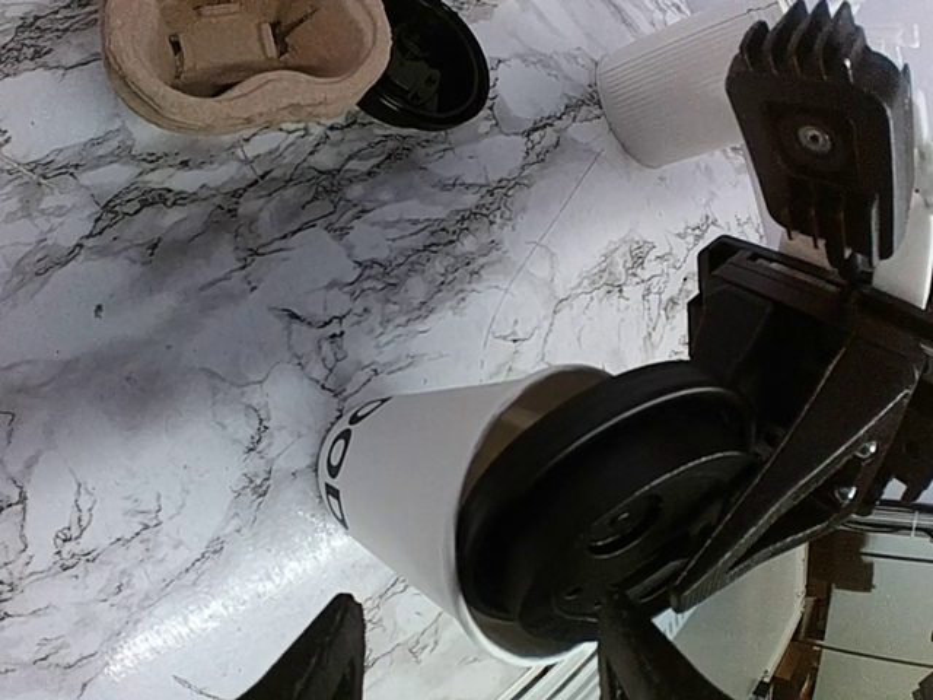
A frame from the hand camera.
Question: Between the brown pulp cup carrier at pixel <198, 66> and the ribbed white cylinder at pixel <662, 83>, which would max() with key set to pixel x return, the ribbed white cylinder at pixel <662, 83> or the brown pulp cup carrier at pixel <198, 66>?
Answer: The ribbed white cylinder.

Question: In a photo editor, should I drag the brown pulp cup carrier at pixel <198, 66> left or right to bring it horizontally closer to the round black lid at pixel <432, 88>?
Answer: Right.

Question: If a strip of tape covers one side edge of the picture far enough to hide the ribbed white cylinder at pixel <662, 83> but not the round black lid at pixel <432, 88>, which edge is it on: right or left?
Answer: Right.

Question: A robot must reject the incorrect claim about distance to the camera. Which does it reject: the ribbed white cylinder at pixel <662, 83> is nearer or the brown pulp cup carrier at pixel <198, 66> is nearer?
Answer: The ribbed white cylinder is nearer.

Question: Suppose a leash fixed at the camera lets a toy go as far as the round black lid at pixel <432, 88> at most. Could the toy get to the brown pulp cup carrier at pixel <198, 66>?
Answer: Yes.

